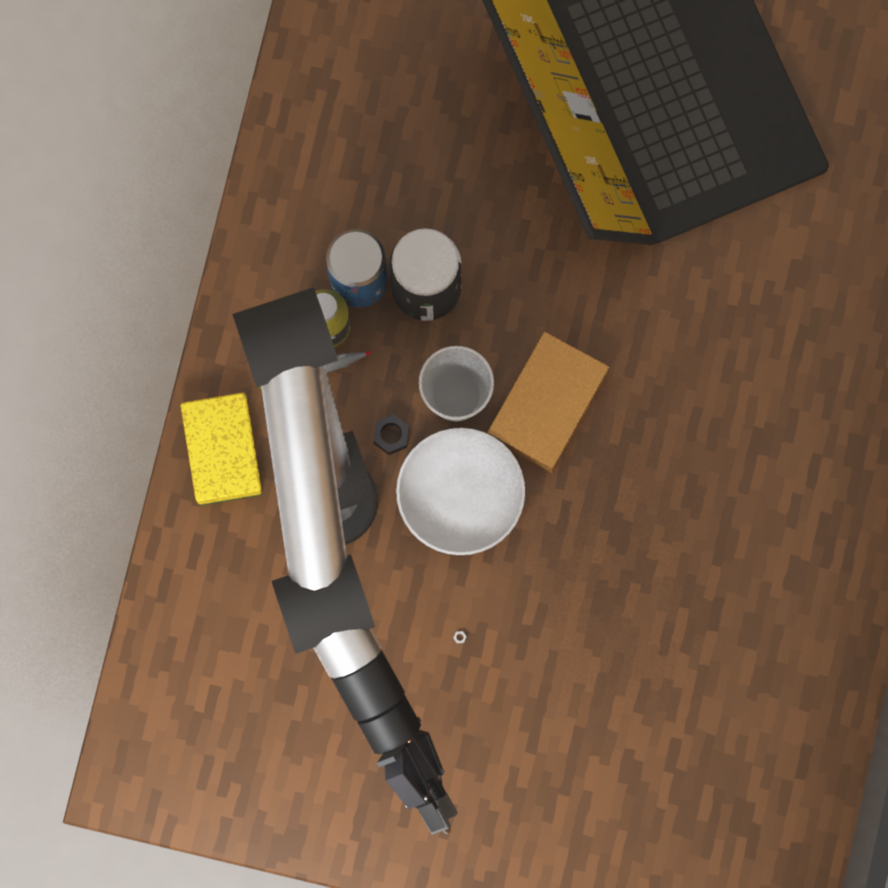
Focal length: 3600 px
The estimated depth of point column 345, row 19 from the camera is 4.19 m.
Measured from the camera, the sponge at column 221, row 448 is 4.07 m away.
From where the picture was taken, point column 345, row 490 is about 3.88 m away.
The distance from the camera to the cup at column 455, row 383 comes out to 4.11 m.
From the lens, point column 676, row 182 is about 4.14 m away.
The image puts the bowl at column 460, row 491 at a depth of 4.09 m.
Relative to the camera, the laptop at column 658, row 109 sits at a depth of 4.15 m.
